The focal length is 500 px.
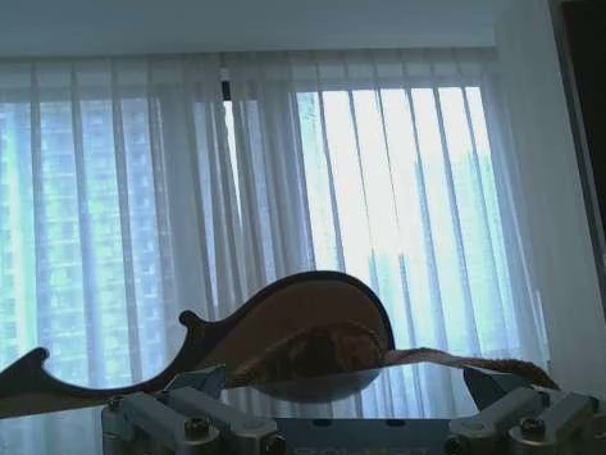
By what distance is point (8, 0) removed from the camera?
6.695 ft

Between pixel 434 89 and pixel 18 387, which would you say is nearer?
pixel 18 387

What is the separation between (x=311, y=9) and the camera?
2.30m

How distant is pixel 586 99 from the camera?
74.86 inches

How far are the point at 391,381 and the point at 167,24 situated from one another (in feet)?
7.01

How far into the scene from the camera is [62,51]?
2.50 metres

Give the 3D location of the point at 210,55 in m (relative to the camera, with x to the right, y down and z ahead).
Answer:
(-0.504, -0.941, 2.837)

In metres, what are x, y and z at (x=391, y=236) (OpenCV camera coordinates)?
(0.493, 0.052, 2.777)

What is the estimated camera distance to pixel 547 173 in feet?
7.13

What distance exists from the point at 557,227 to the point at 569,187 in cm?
19.0

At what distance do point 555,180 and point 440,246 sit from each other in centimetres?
80.6

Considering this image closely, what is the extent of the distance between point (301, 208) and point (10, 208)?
1448 millimetres

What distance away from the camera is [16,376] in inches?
72.15

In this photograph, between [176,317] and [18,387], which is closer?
[18,387]

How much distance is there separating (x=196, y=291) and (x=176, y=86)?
1.11 meters

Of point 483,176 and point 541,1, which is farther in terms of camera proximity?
point 483,176

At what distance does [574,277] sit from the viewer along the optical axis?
6.682 ft

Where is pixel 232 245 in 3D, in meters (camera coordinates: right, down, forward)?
(-0.365, 0.096, 2.638)

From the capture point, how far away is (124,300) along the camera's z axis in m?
2.50

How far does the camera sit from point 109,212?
8.455 ft

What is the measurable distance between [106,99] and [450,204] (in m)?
1.94
